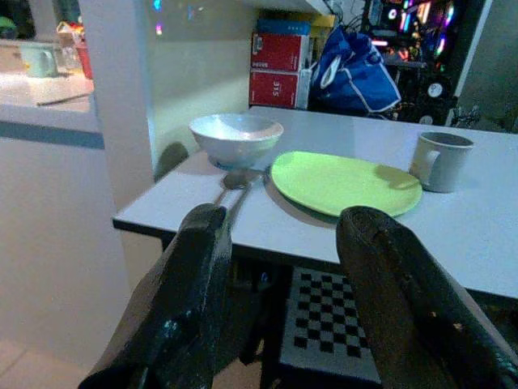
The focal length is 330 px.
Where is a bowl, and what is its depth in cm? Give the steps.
Position in the image: (229, 146)
Edge pixels: (197, 141), (277, 141)
Size in pixels = 277 − 197 = 80 px
Actual size ≈ 12.2 cm
Depth = focal length × actual size / size in pixels = 330 × 12.2 / 80 = 50.3 cm
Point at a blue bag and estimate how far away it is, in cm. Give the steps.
Position in the image: (351, 80)
Edge pixels: (318, 62), (395, 87)
Size in pixels = √((395 − 318)² + (87 − 62)²) = 81 px
Actual size ≈ 24.5 cm
Depth = focal length × actual size / size in pixels = 330 × 24.5 / 81 = 99.8 cm
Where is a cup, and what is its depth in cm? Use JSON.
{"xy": [441, 151], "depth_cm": 46.4}
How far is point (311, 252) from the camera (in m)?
0.351
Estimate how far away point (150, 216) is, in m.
0.398
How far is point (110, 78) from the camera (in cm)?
48.2
